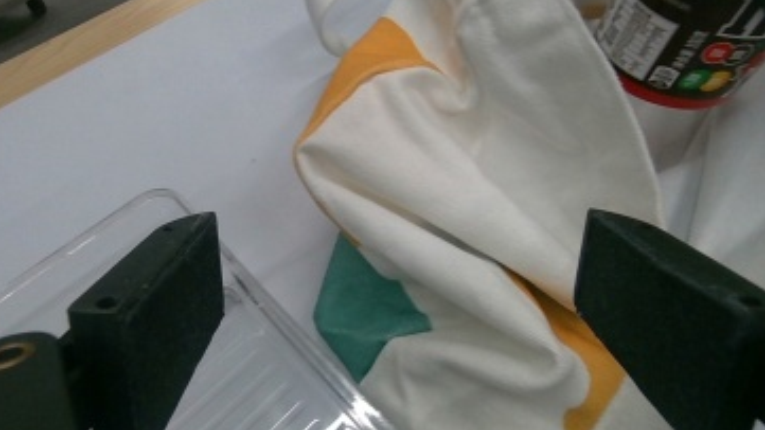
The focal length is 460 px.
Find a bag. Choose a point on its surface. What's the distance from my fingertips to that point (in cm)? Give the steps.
Where the fingertips would meet: at (391, 240), depth ≈ 11.4 cm
Bag: at (471, 140), depth ≈ 19.0 cm
Ahead = object depth - fingertip depth = 19.0 - 11.4 = 7.6 cm
Right of the fingertips ≈ 4.0 cm
Down from the fingertips ≈ -3.6 cm
Straight-line distance = √(ahead² + right² + down²) = √(7.6² + 4.0² + (-3.6)²) = 9.3 cm
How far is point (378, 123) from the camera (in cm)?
17.2
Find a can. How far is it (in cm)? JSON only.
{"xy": [689, 34], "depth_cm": 17.0}
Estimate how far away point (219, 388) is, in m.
0.20
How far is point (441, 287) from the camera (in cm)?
15.6
